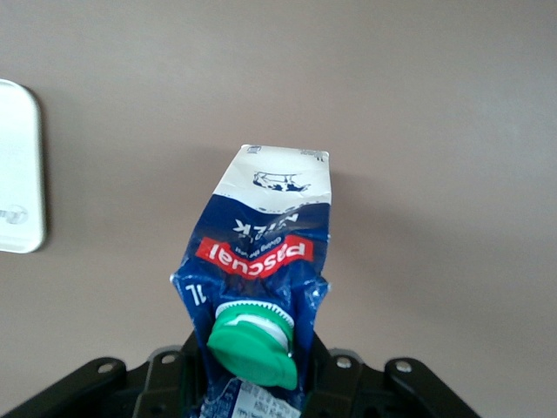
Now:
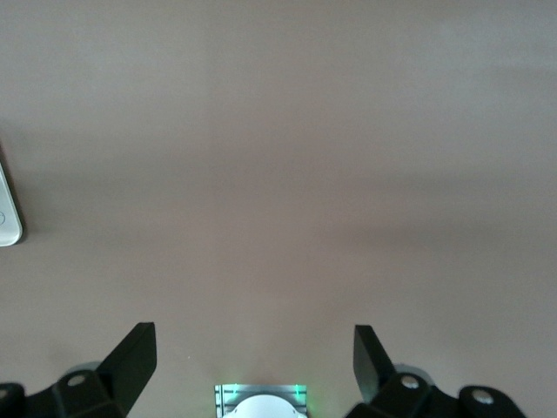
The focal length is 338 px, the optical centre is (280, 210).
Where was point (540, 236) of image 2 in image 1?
out of view
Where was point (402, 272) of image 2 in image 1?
[522, 390]
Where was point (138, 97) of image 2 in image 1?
[245, 99]
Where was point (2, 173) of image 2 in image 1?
[39, 158]
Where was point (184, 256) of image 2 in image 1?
hidden
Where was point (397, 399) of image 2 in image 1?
on the gripper
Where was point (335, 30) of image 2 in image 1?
[532, 66]
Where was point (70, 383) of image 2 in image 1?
on the gripper
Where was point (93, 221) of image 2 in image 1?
[139, 244]
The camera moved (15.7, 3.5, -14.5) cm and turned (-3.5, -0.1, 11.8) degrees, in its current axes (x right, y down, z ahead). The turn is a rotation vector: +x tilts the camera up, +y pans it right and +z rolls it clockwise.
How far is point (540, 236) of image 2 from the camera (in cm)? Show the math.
In image 1: out of view, so can't triangulate
Depth by eye ~ 60.6 cm
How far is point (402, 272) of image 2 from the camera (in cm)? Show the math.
In image 1: (522, 390)
Lens distortion: small
Without the rotation = (522, 390) rotated by (3.5, 0.1, -11.8) degrees = (546, 313)
Disparity in x = 546 - 402 = 144 px
Pixels from centre = 546 - 280 = 266 px
Depth = (focal length * move right - pixels from centre * move ahead) / disparity = (338 * 15.7 - 266 * (-14.5)) / 144 = (5306.6 - (-3857)) / 144 = 9163.6 / 144 = 63.6 cm
